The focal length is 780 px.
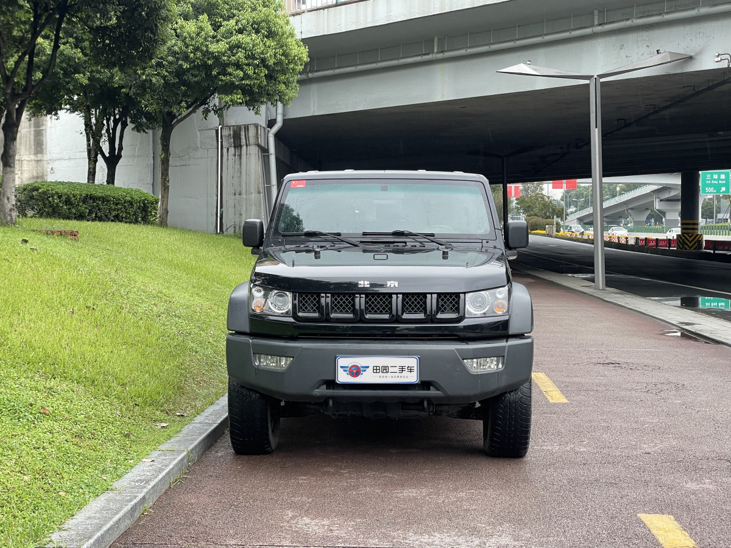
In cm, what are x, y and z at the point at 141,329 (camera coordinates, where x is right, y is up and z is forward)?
(-226, -56, 786)

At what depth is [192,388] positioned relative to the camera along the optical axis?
22.2ft

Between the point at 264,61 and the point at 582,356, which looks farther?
the point at 264,61

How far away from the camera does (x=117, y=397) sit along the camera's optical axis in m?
5.82

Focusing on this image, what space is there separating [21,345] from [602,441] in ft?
14.6

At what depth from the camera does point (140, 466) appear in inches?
183

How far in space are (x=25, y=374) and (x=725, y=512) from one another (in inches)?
182

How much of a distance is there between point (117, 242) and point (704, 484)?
1281cm

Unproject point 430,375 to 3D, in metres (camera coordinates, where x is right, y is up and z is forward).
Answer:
(0.39, -0.61, 4.68)

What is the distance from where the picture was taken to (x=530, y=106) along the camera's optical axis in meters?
25.3

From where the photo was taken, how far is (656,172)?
181 ft

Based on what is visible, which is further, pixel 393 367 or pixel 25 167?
pixel 25 167

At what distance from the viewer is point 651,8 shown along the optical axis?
819 inches

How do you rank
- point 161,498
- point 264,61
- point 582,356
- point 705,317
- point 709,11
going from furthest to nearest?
point 264,61 > point 709,11 > point 705,317 > point 582,356 > point 161,498

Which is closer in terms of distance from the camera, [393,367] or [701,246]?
[393,367]

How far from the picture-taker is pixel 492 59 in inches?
901

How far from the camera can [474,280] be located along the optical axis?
16.0ft

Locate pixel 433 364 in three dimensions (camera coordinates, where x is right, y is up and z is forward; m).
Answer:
(0.41, -0.54, 4.68)

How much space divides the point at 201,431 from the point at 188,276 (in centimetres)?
794

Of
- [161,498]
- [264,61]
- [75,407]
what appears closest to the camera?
[161,498]

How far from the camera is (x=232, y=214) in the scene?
27875 mm

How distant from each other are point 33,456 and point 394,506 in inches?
80.5

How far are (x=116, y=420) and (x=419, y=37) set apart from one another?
20411 mm
